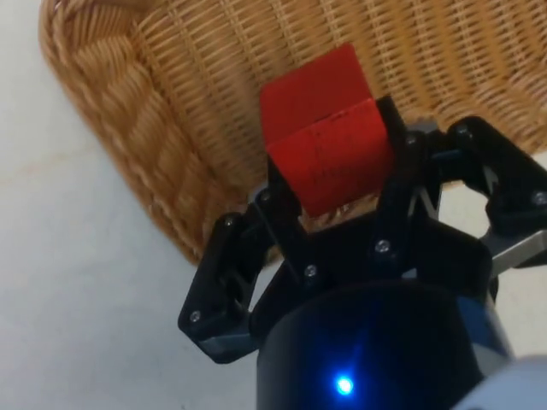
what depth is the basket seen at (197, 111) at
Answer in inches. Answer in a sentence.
The range from the camera to the basket seen at (197, 111) is 12.8 in.

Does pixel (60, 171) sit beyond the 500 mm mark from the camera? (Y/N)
N.

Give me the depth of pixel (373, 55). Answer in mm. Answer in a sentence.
The z-distance from the camera to pixel (373, 55) is 321 mm.

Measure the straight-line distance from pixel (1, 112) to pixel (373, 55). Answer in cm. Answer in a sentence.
The 3D distance between pixel (1, 112) and pixel (373, 55) comes to 23.5 cm.

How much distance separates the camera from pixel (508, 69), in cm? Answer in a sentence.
Pixel (508, 69) lies at roughly 33.2 cm from the camera.

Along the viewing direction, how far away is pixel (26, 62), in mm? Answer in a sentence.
Relative to the camera, pixel (26, 62) sits at a depth of 318 mm.

